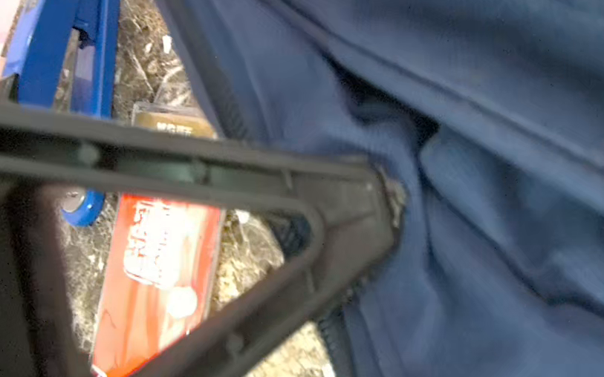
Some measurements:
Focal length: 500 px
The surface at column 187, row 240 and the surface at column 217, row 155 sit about 17.8 centimetres from each other.
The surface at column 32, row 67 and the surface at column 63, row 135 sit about 25.3 centimetres from each other.
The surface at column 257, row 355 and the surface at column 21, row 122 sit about 4.6 centimetres from each other.
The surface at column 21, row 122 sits 7.3 centimetres from the camera.
